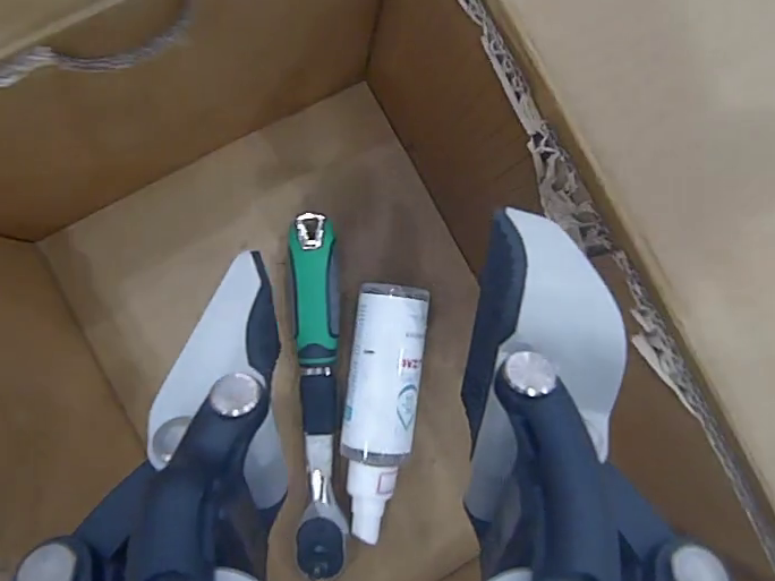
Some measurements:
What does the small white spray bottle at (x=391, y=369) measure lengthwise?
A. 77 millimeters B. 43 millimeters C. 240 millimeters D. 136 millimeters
D. 136 millimeters
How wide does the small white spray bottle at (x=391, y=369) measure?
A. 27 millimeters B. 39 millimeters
B. 39 millimeters
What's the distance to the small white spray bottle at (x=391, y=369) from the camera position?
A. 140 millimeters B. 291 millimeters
B. 291 millimeters
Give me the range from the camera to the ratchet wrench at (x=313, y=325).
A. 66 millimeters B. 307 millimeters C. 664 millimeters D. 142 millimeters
B. 307 millimeters
